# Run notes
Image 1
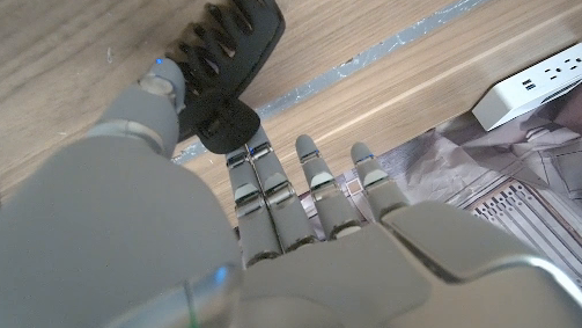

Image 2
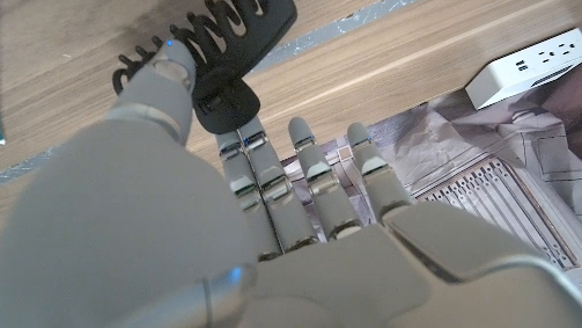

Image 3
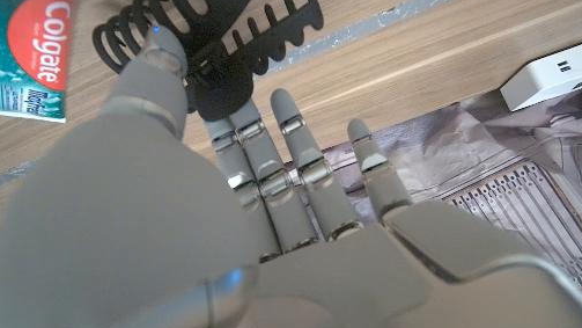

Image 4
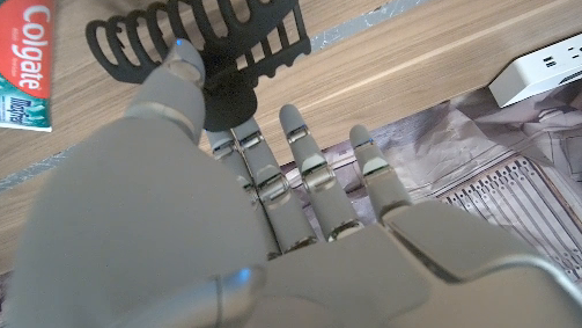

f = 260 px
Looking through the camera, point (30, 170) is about 28cm away.
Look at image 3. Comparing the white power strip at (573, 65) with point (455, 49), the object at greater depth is the white power strip at (573, 65).
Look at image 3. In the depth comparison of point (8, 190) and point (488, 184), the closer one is point (8, 190).
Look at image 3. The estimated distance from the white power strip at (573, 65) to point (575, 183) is 16cm.
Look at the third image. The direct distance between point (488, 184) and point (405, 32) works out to 29cm.
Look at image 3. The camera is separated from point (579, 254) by 36cm.
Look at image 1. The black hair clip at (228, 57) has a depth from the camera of 13cm.
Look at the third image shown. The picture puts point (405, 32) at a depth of 27cm.
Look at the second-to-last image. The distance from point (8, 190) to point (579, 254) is 77cm.
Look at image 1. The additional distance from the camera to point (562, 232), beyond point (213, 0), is 22cm.
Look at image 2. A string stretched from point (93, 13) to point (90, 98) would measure 8cm.
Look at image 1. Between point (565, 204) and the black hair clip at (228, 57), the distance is 48cm.
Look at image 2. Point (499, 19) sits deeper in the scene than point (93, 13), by 16cm.
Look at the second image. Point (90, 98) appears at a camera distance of 21cm.
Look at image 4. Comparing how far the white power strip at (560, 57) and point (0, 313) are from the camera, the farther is point (0, 313).
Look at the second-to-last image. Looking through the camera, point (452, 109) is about 48cm away.
